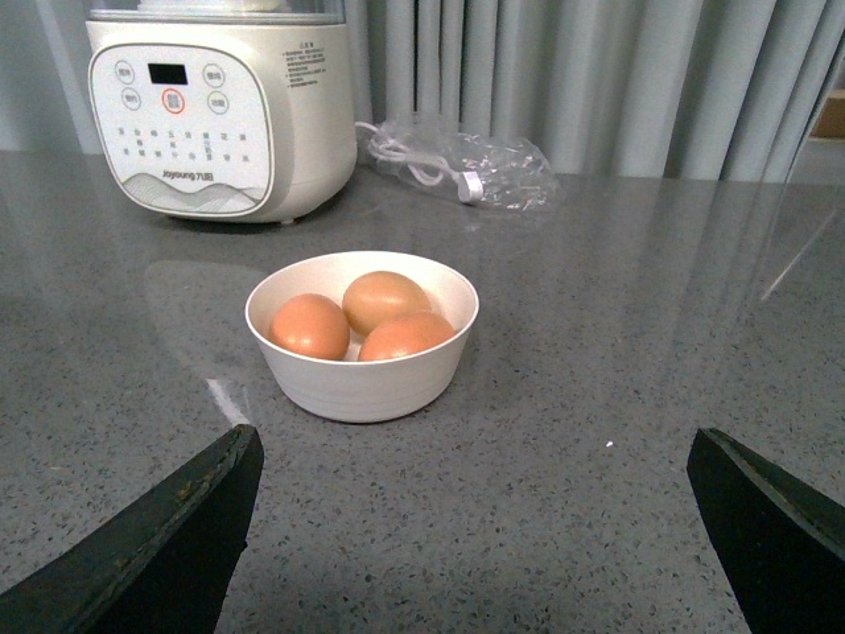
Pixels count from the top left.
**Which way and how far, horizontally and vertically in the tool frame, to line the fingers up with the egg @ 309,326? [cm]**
6 left and 6 down

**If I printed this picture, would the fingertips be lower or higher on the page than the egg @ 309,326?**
lower

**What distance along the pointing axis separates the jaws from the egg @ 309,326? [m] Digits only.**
0.15

